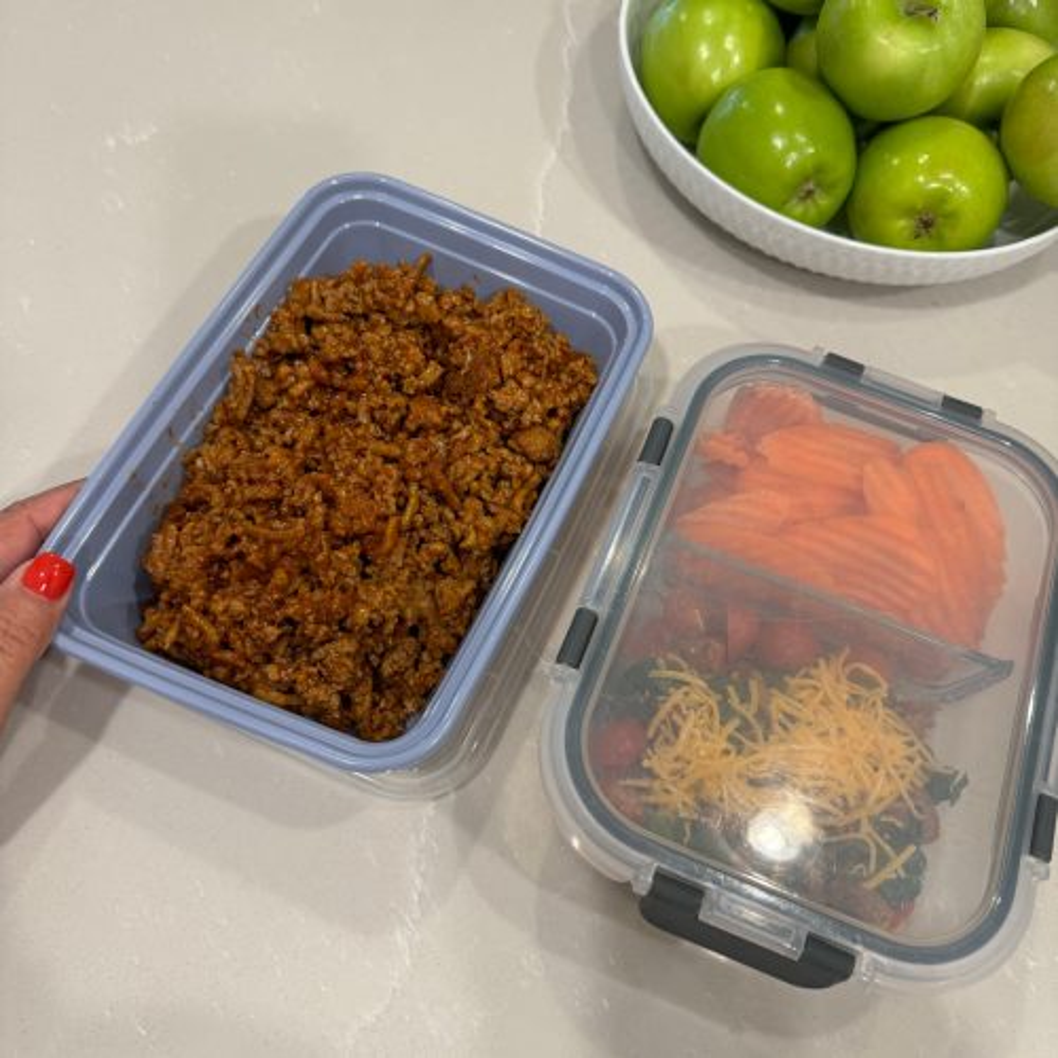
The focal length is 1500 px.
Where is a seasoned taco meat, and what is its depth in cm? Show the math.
Position in the image: (360, 491)
Edge pixels: (233, 686), (500, 293)
Span in the image = sqrt((500 - 233)^2 + (686 - 293)^2) = 475 px
True span ≈ 18.5 cm
Depth = focal length * true span / span in the image = 1500 * 18.5 / 475 = 58.4 cm
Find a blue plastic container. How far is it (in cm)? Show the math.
Position in the image: (197, 390)
Edge pixels: (185, 703), (532, 238)
Span in the image = sqrt((532 - 185)^2 + (703 - 238)^2) = 580 px
True span ≈ 22.6 cm
Depth = focal length * true span / span in the image = 1500 * 22.6 / 580 = 58.4 cm
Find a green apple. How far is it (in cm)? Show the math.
Position in the image: (781, 144)
Edge pixels: (722, 96), (845, 195)
Span in the image = sqrt((845 - 722)^2 + (195 - 96)^2) = 158 px
True span ≈ 6.6 cm
Depth = focal length * true span / span in the image = 1500 * 6.6 / 158 = 62.7 cm
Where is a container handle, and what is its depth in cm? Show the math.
Position in the image: (688, 925)
Edge pixels: (640, 898), (845, 980)
Span in the image = sqrt((845 - 640)^2 + (980 - 898)^2) = 221 px
True span ≈ 7.6 cm
Depth = focal length * true span / span in the image = 1500 * 7.6 / 221 = 51.6 cm
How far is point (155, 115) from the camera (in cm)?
73.9
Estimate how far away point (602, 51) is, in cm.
75.4
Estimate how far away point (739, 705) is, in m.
0.533
